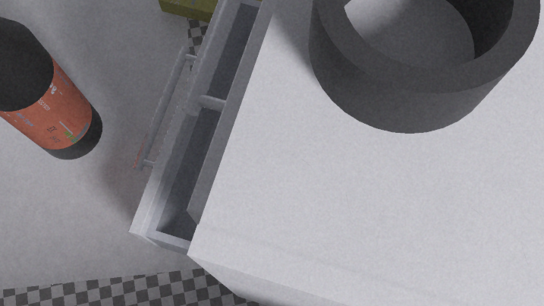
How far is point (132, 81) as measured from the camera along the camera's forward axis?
26.25 inches

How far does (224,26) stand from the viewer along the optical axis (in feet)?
1.156

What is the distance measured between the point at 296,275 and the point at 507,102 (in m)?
0.139

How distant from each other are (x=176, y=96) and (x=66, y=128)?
5.70 inches

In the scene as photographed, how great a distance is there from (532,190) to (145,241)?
39.1cm

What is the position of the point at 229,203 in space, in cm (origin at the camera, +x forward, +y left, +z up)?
(25.4, 2.0, -2.4)

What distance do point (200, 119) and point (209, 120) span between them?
0.042 m

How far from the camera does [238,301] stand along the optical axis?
584 millimetres

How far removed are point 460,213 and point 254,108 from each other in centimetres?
11.2

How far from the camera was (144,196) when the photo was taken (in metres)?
0.506

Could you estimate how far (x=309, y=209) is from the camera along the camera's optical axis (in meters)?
0.253

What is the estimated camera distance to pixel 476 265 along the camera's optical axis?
245mm

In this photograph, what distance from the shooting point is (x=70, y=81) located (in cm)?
55.3

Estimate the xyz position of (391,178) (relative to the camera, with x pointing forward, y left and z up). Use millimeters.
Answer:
(258, -58, -13)

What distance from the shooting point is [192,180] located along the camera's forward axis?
1.984ft

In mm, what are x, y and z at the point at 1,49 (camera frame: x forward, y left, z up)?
(438, 223, 85)

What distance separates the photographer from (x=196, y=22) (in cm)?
69.4
